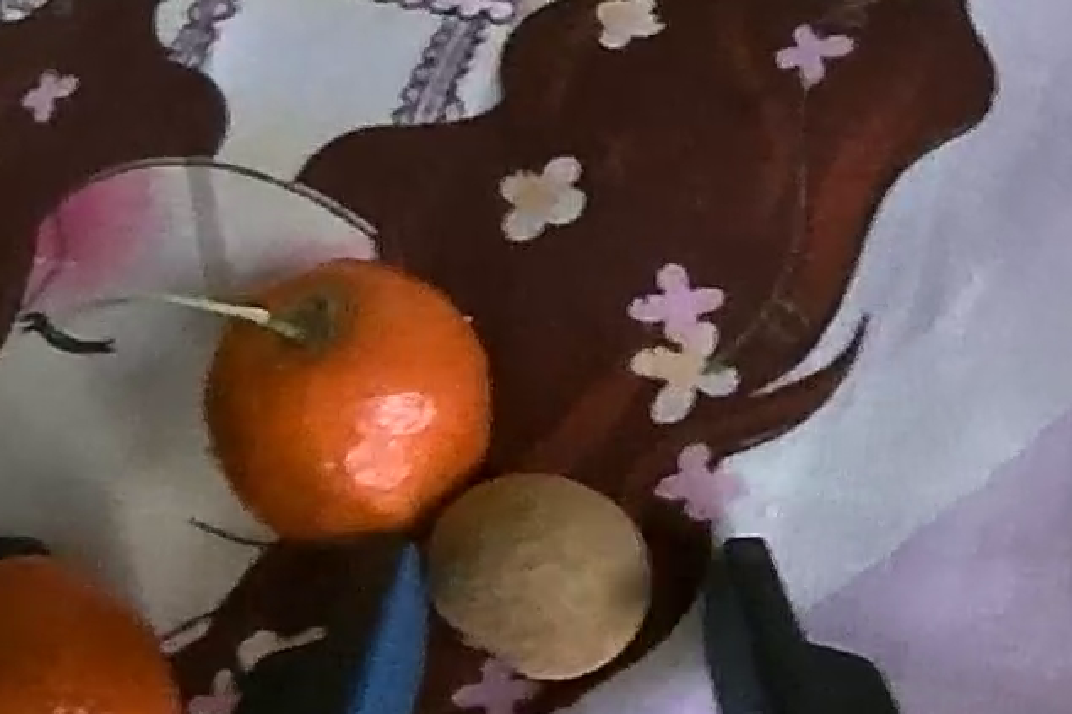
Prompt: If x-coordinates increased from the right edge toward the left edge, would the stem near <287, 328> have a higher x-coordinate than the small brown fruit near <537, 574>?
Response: yes

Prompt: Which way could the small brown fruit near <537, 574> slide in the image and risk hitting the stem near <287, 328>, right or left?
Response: left

